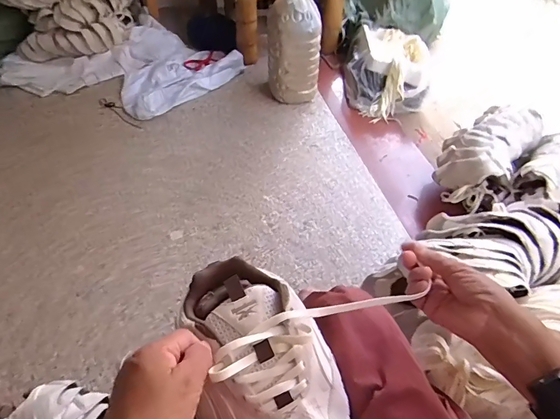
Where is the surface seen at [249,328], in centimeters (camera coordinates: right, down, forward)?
(-2.8, 11.1, 35.2)

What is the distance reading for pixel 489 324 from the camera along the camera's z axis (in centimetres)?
36.7

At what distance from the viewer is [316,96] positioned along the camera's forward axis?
1507 mm

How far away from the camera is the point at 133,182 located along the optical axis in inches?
45.46

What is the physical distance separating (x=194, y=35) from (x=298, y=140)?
83.4cm

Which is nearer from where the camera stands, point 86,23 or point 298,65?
point 298,65

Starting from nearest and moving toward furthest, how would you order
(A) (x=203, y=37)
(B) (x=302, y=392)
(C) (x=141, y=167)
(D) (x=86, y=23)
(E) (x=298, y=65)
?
(B) (x=302, y=392) → (C) (x=141, y=167) → (E) (x=298, y=65) → (D) (x=86, y=23) → (A) (x=203, y=37)

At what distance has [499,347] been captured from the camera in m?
0.358

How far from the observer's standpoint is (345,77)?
160.1 cm

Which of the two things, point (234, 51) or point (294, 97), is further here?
point (234, 51)

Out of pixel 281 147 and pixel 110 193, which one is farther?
pixel 281 147

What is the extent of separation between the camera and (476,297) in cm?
38.0

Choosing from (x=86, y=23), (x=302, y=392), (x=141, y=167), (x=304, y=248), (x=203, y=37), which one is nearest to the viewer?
(x=302, y=392)

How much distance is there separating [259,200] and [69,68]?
1.029m

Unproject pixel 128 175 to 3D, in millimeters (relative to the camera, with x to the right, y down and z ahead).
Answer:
(-469, -105, 1172)

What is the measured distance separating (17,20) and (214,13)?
2.624ft

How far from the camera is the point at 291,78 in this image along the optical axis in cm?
140.2

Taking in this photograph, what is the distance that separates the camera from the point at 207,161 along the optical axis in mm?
1245

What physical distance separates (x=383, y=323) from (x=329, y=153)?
911mm

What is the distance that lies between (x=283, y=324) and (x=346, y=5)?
177.7 cm

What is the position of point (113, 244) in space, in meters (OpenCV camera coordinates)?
(-0.446, 0.094, 1.016)

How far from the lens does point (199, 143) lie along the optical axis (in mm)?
1295

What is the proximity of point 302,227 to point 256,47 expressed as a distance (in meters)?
0.943
